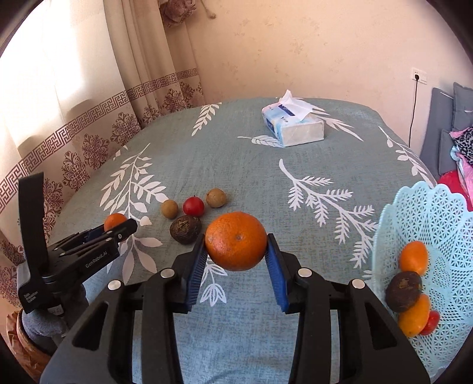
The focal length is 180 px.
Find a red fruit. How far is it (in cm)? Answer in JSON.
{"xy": [194, 206], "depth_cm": 23.2}
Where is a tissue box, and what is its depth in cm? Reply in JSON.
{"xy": [293, 127], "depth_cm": 29.9}
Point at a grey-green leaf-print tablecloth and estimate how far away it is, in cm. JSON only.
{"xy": [310, 165], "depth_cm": 27.3}
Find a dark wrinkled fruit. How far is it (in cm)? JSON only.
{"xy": [185, 229], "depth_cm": 20.7}
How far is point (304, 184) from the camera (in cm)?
24.7
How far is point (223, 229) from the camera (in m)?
0.103
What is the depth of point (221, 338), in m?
0.127
